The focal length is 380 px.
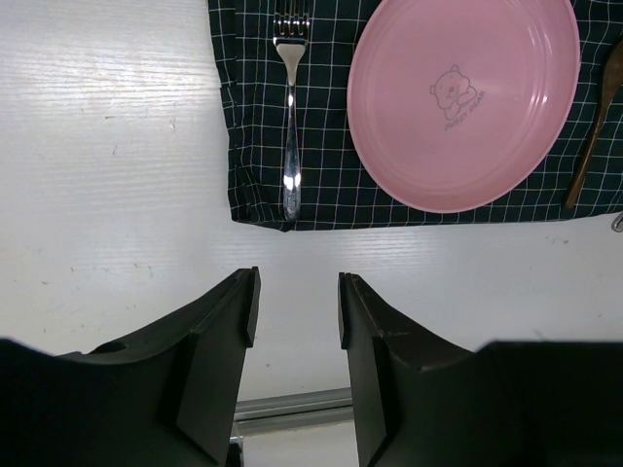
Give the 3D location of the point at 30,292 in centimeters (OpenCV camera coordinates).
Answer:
(-24.1, 4.7, 32.4)

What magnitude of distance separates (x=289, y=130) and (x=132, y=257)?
173 mm

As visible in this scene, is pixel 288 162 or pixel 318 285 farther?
pixel 318 285

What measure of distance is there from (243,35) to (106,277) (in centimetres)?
23.1

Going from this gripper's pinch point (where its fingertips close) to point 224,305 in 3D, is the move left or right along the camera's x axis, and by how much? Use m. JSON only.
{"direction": "left", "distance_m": 0.018}

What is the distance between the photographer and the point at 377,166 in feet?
1.072

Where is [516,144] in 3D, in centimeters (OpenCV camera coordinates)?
(18.7, -8.5, 34.6)

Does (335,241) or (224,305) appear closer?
(224,305)

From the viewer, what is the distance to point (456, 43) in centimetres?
30.7

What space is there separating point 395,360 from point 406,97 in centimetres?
29.8

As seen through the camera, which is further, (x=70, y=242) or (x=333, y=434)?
(x=333, y=434)

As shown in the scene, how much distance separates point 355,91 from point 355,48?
0.032 m

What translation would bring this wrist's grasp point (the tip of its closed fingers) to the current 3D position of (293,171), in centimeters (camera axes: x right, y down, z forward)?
(-0.9, -7.1, 17.1)

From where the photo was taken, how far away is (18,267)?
1.029 ft

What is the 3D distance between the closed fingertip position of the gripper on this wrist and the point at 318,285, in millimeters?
229

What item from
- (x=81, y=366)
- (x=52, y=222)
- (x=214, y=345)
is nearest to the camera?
(x=81, y=366)

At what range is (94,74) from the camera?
0.272 meters

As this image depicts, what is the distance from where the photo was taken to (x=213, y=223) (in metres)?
0.331

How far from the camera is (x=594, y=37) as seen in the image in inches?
12.82

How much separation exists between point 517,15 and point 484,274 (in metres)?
0.245

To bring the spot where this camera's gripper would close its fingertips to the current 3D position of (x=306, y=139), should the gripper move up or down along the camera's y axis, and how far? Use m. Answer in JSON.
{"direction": "up", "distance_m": 0.097}

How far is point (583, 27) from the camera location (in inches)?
12.66

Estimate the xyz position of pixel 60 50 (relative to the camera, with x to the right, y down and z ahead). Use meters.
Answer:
(-0.174, -0.130, 0.263)

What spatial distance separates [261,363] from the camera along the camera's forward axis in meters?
0.400

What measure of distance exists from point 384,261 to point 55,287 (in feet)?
0.977

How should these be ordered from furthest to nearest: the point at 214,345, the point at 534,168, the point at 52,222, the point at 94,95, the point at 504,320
1. the point at 504,320
2. the point at 534,168
3. the point at 52,222
4. the point at 94,95
5. the point at 214,345

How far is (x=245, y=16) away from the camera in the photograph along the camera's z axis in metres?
0.274
